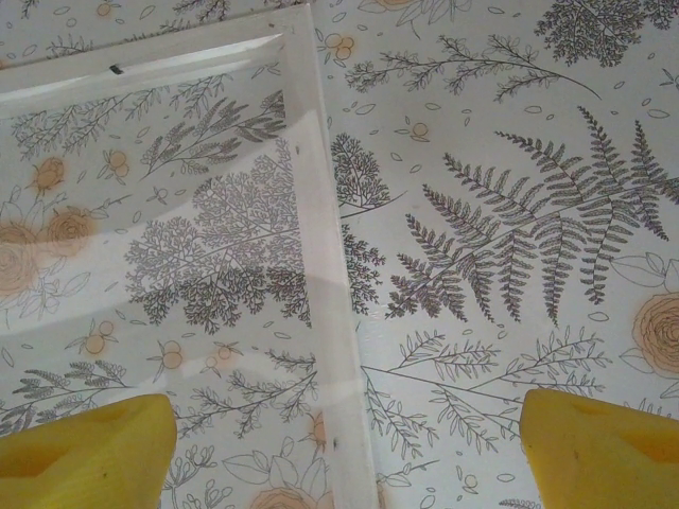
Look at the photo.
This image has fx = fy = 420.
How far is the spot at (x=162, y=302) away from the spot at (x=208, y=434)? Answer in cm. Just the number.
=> 7.5
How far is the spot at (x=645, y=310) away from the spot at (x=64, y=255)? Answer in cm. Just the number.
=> 31.4
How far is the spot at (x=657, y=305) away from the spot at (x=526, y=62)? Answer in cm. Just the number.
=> 13.9
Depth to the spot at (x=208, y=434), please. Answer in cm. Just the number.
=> 21.9
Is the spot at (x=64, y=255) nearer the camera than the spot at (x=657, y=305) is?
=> No
